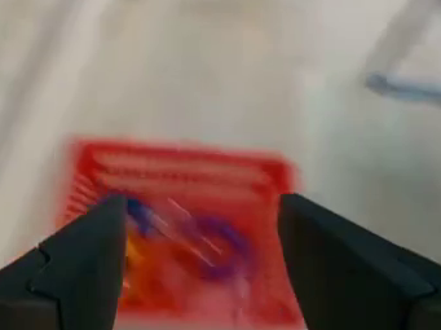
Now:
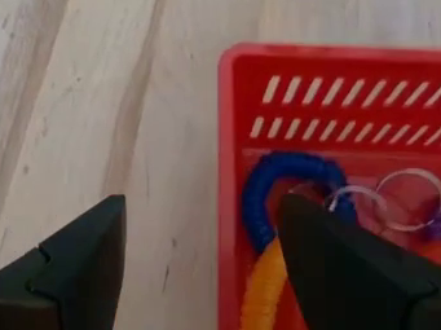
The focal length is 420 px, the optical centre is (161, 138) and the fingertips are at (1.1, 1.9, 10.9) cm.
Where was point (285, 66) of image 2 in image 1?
[111, 150]
